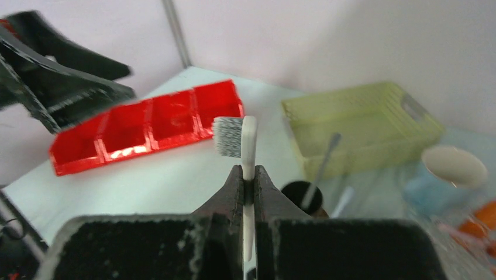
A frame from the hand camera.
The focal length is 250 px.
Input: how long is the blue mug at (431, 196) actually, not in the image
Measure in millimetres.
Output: 118 millimetres
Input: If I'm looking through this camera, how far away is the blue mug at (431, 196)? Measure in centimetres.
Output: 38.6 centimetres
